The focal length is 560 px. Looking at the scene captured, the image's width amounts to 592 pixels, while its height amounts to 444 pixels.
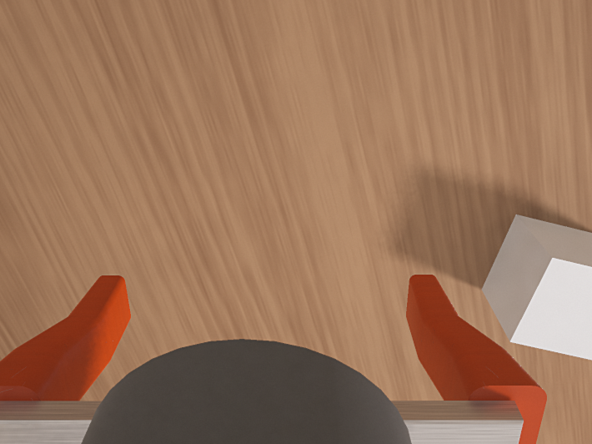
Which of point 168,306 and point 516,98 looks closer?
point 516,98

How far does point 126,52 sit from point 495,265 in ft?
0.740

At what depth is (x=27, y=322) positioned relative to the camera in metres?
0.338

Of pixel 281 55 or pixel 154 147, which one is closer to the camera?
pixel 281 55

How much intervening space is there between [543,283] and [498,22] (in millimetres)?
125

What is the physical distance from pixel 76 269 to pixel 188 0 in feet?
0.536

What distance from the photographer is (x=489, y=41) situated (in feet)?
0.872

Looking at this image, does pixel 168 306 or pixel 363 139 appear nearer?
pixel 363 139

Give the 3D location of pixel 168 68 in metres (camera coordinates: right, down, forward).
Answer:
(-0.062, -0.075, 0.273)

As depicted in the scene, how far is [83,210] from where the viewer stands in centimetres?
30.6

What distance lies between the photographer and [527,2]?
25.8cm

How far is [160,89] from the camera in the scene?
27.8 centimetres

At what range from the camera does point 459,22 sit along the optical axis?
0.861 ft

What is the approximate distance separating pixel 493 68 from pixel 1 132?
0.250m

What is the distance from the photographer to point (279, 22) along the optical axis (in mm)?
264

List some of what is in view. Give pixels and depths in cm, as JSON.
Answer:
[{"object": "block", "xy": [546, 287], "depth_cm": 26.5}]

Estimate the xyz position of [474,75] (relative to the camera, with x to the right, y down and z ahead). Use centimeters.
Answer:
(8.7, -7.1, 27.3)

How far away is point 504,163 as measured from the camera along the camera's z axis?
29.1cm
